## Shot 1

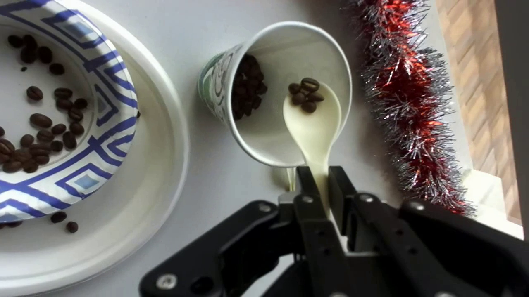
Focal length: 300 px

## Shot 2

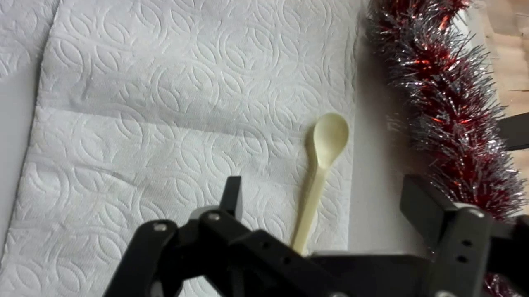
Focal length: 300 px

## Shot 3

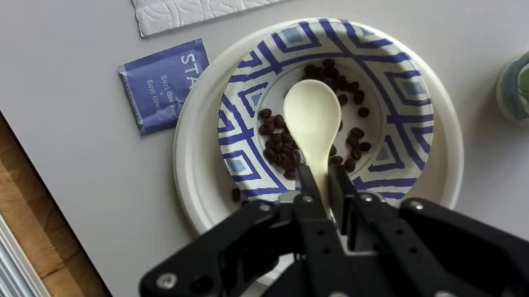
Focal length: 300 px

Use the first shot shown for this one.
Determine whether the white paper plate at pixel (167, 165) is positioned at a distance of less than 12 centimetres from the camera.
no
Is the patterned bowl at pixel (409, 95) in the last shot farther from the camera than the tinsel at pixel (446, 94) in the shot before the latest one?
no
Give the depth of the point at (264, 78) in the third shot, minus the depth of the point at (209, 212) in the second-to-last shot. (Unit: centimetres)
11.0 centimetres
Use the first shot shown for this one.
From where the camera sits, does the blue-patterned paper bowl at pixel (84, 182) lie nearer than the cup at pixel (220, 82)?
no
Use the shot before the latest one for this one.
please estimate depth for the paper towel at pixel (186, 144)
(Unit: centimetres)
26.8 centimetres
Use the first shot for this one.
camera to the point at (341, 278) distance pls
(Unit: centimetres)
7.5 centimetres
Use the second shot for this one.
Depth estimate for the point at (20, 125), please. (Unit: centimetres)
23.9 centimetres
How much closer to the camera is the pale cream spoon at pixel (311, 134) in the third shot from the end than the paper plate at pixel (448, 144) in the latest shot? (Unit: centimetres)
4.4 centimetres
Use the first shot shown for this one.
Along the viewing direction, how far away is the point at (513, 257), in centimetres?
9.1 centimetres
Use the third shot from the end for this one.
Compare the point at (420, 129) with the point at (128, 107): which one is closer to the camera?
the point at (128, 107)
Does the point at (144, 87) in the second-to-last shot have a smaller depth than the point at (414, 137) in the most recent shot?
no
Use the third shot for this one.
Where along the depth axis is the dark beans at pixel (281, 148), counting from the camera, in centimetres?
24.8 centimetres
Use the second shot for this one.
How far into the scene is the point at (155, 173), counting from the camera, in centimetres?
25.8 centimetres
